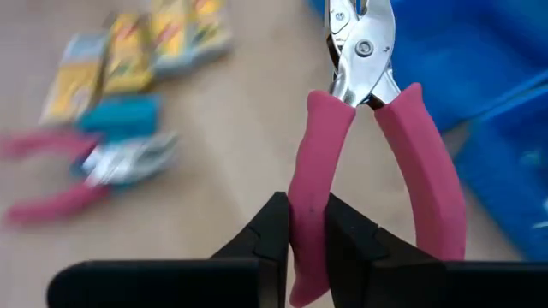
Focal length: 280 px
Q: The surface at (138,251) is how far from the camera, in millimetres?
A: 197 mm.
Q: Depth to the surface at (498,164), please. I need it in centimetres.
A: 17.7 cm.
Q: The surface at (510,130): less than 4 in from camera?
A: No.
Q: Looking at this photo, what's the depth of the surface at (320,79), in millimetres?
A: 264 mm.
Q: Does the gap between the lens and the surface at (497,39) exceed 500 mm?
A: No.
